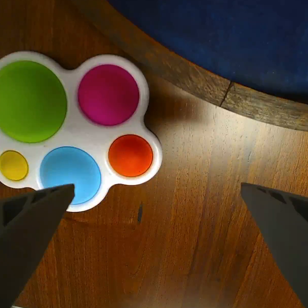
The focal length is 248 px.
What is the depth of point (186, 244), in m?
0.207
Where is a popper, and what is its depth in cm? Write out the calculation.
Pixel: (69, 127)
Edge pixels: (63, 67), (84, 210)
Size in pixels = √((84 − 63)² + (210 − 67)²) = 145 px
Physical size ≈ 11.1 cm
Depth = focal length × physical size ÷ size in pixels = 248 × 11.1 ÷ 145 = 19.0 cm
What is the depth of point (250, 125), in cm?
18.6
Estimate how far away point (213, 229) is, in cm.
20.4
